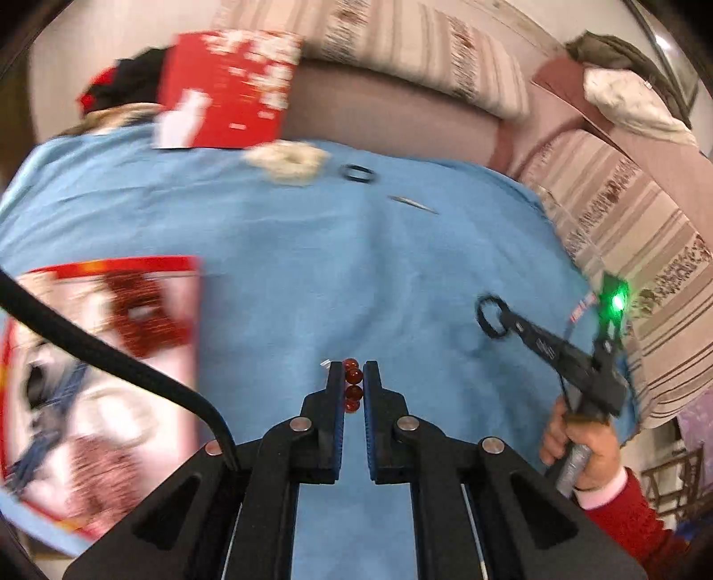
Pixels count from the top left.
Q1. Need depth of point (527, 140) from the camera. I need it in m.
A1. 0.579 meters

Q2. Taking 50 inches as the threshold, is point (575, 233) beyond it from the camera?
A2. no

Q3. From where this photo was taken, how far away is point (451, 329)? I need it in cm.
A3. 30.2 centimeters

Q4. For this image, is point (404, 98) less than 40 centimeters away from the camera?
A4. no

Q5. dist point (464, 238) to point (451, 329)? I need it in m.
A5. 0.184 meters

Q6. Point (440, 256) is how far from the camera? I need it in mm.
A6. 371 millimeters

